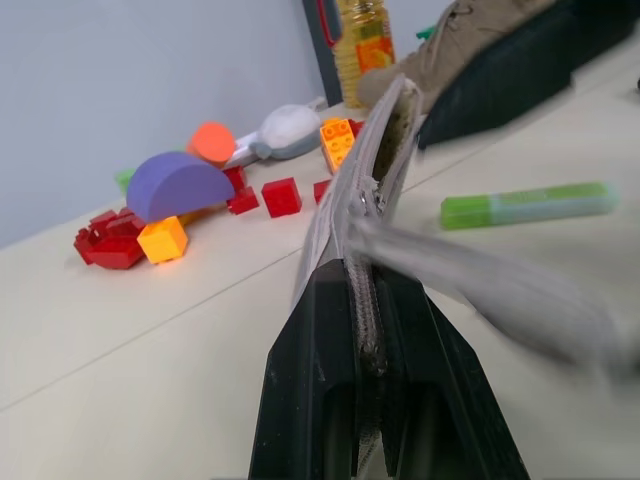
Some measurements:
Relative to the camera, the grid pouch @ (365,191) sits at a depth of 10.6 cm.
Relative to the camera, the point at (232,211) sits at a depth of 42.1 cm.
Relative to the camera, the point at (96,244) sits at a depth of 42.4 cm.
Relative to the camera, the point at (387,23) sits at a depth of 60.5 cm.
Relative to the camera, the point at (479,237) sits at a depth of 26.5 cm.
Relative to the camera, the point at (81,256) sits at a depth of 44.5 cm.
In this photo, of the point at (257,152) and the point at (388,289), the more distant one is the point at (257,152).
